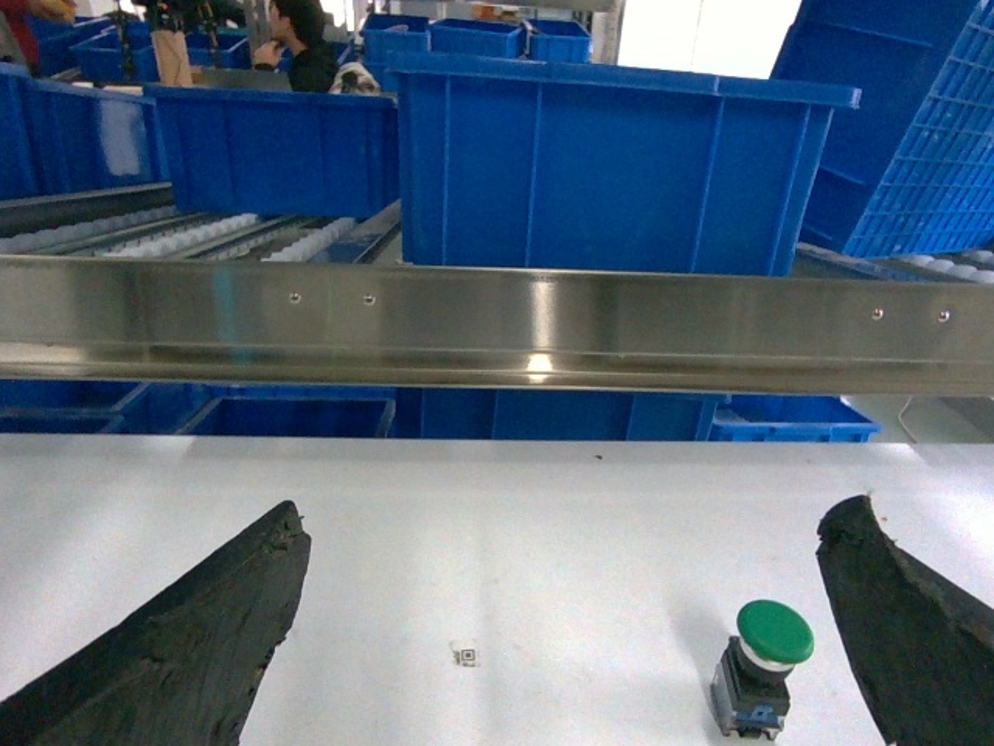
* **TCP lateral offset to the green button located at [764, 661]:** Right by 5 inches.
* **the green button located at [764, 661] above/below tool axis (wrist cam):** Down by 8 inches.
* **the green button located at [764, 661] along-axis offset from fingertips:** 5 inches.
